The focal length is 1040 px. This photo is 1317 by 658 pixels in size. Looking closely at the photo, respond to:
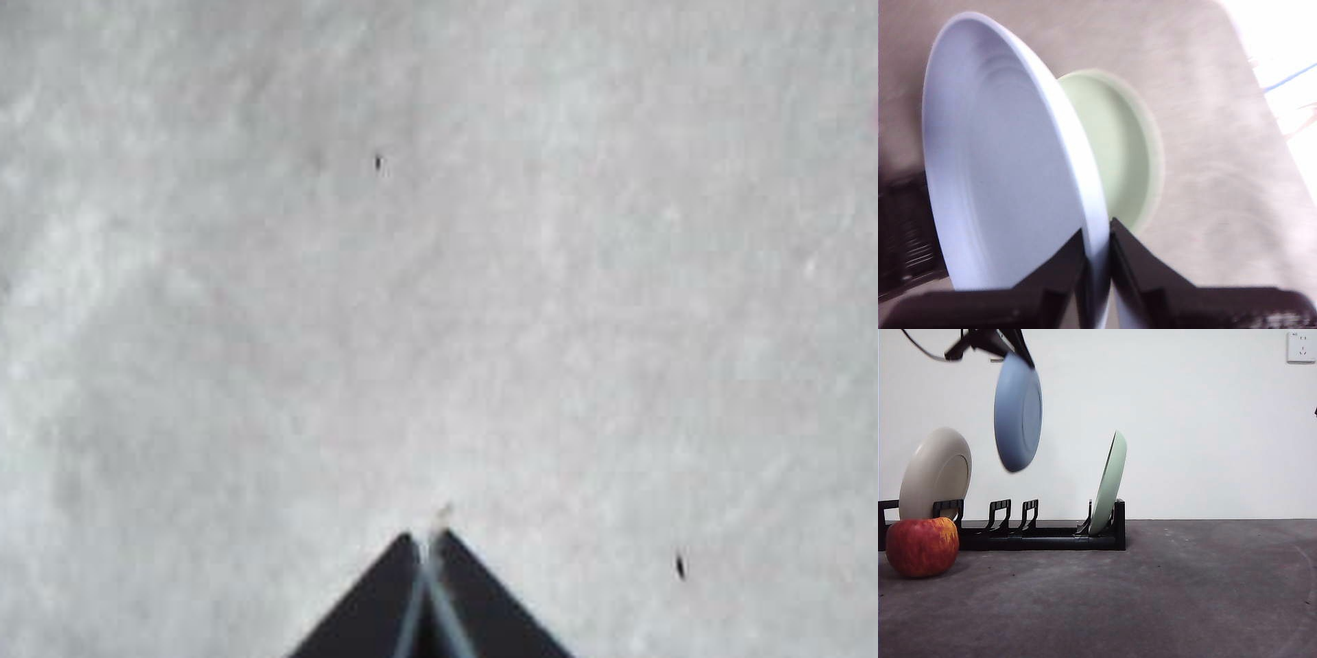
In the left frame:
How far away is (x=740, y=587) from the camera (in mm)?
273

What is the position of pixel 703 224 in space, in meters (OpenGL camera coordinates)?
(0.074, 0.029, -0.293)

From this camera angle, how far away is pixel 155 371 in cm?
38.2

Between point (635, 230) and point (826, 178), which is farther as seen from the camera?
point (635, 230)

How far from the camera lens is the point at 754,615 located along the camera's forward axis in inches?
10.65

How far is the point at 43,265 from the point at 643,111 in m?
0.250

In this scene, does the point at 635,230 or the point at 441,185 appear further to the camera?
the point at 441,185

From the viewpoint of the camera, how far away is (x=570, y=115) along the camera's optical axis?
318 mm

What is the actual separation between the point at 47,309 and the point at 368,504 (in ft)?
0.559

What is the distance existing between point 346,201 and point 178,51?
105mm

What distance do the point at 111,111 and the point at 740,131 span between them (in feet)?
0.814

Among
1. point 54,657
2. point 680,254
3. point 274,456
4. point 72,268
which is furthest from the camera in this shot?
point 72,268

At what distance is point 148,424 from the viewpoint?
0.380 meters

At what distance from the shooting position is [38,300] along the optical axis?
418 mm

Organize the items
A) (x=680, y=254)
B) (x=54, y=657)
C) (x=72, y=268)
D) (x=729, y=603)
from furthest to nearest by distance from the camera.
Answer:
(x=72, y=268), (x=54, y=657), (x=680, y=254), (x=729, y=603)

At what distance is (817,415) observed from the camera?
0.271 metres

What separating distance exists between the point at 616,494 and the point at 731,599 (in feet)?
0.136

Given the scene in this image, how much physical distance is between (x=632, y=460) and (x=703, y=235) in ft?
0.218

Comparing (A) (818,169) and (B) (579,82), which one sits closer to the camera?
(A) (818,169)

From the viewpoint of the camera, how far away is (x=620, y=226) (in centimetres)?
30.5

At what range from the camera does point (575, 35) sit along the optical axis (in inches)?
12.68

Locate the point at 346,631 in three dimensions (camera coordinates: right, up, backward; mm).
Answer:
(-9, -29, -99)

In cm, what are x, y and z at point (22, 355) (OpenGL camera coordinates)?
(-16.8, -1.1, -41.7)
